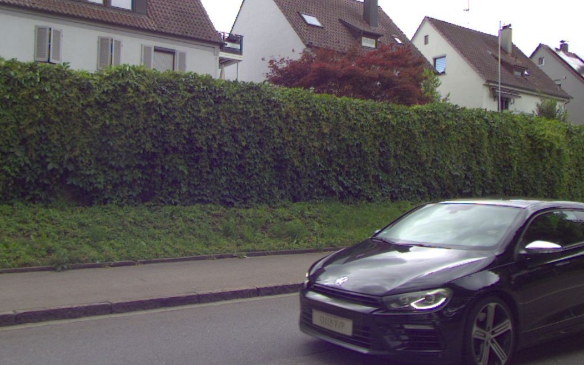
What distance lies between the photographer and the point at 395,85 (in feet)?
66.2

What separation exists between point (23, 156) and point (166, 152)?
310cm

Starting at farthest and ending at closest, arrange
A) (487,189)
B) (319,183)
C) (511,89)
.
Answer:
(511,89) > (487,189) > (319,183)

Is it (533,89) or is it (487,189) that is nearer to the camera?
(487,189)

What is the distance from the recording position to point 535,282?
5.14 metres

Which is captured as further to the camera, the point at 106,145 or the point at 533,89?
the point at 533,89

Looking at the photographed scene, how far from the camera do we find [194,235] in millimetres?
10506

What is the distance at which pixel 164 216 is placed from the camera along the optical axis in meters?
11.0

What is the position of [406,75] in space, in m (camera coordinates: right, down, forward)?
(4.27, -3.92, 21.40)

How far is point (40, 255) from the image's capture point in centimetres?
846

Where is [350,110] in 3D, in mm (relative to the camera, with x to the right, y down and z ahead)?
(1548, -1900, 15286)

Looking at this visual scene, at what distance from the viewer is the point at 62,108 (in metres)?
10.6

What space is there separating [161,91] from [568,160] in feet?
53.5

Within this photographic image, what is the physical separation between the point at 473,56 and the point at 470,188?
23953 millimetres

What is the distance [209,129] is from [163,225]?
2.80m

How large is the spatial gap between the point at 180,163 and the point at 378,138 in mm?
6312

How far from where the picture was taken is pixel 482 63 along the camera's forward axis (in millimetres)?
39269

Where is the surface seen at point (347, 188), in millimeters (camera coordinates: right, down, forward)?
(1477, 151, 15391)

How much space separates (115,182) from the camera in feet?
37.3

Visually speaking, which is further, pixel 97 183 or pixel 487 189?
pixel 487 189

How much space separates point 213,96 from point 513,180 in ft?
37.9

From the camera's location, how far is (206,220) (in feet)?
37.8

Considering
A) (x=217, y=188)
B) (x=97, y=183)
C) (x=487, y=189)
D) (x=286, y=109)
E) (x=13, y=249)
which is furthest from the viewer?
(x=487, y=189)
